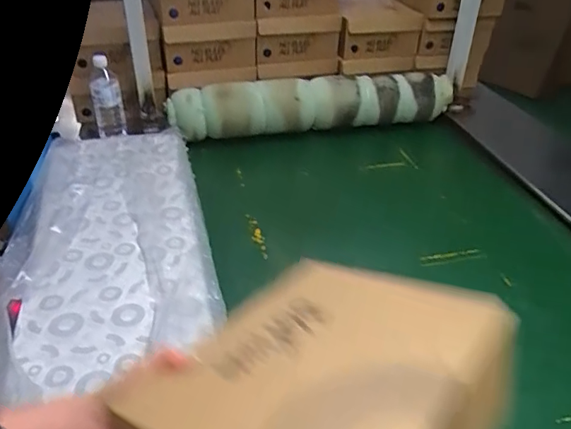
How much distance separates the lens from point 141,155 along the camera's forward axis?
3.906 ft

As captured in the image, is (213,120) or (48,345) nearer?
(48,345)

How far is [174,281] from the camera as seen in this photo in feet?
2.73

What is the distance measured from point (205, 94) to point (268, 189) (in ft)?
0.97

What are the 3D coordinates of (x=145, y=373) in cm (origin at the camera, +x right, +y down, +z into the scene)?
(-12.7, 14.4, 46.8)

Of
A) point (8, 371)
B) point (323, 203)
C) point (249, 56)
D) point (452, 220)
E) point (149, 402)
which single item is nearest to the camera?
point (149, 402)

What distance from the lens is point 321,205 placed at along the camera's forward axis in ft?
4.14

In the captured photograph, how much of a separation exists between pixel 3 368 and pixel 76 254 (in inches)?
9.76

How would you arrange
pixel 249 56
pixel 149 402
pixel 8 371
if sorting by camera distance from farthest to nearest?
pixel 249 56, pixel 8 371, pixel 149 402

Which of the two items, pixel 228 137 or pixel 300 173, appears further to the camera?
pixel 228 137

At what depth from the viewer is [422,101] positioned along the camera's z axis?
150.2 cm

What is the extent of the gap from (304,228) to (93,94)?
603mm

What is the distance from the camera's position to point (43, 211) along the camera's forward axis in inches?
39.71

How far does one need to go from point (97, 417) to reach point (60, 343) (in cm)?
31.5

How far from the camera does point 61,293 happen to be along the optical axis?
2.698 feet

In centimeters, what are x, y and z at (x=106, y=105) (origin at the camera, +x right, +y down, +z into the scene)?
(-43.5, -26.4, 125.6)

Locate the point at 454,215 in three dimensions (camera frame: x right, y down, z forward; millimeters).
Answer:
(373, 2, 1133)

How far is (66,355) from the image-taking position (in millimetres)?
715

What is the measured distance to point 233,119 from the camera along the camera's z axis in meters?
1.43

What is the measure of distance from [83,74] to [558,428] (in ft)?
4.43

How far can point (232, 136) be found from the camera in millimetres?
1451

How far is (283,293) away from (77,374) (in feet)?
1.11

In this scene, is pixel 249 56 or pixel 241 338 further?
pixel 249 56
